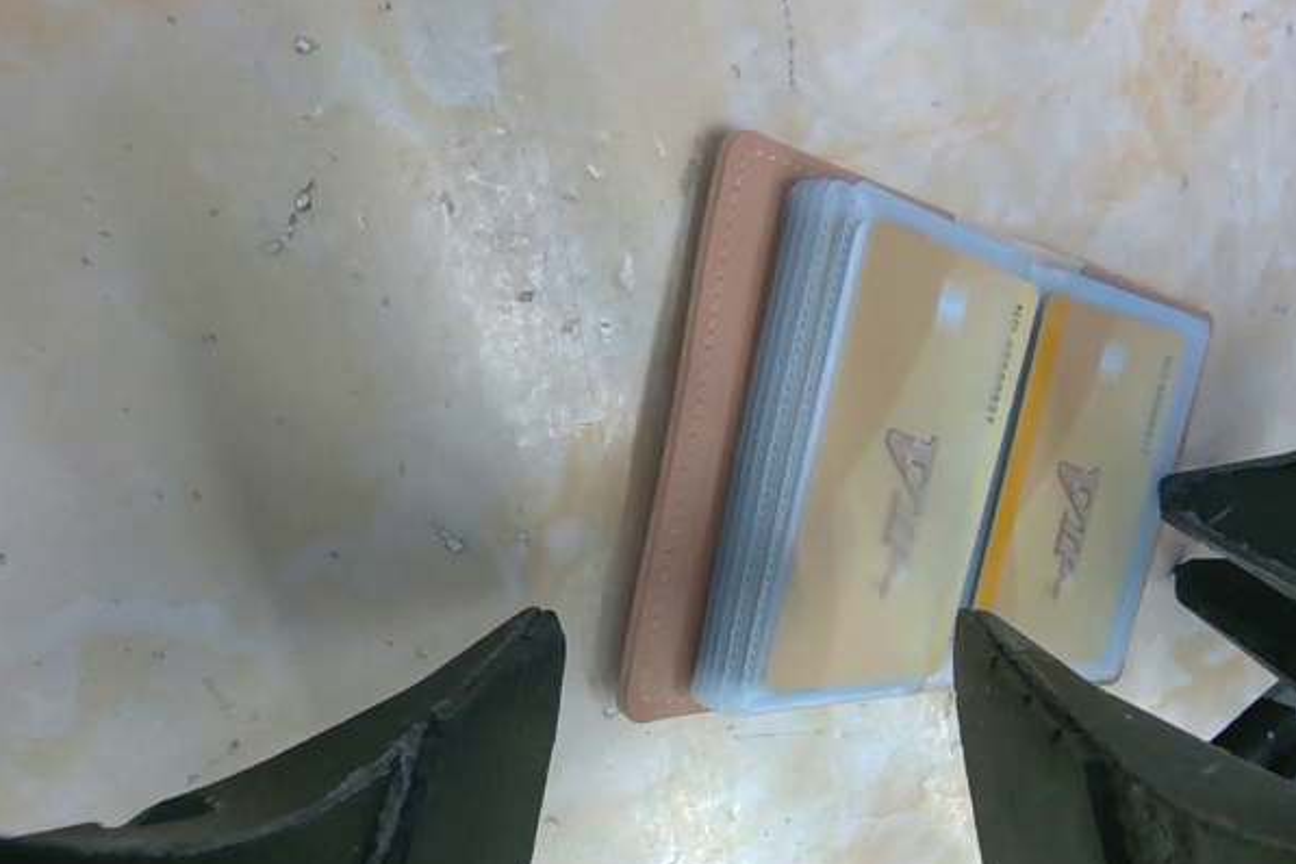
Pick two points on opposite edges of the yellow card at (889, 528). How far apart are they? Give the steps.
Real size ≈ 8.5 cm
Edges: (852, 684), (956, 252)
Size in the image = sqrt((956 - 852)^2 + (684 - 252)^2) = 444 px
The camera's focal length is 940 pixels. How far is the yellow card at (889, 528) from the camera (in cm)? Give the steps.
Distance = focal length * real size / size in the image = 940 * 8.5 / 444 = 18.0 cm
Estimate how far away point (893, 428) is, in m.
0.175
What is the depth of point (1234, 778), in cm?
8.3
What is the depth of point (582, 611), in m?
0.165
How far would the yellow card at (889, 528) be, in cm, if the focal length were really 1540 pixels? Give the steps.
Distance = focal length * real size / size in the image = 1540 * 8.5 / 444 = 29.5 cm
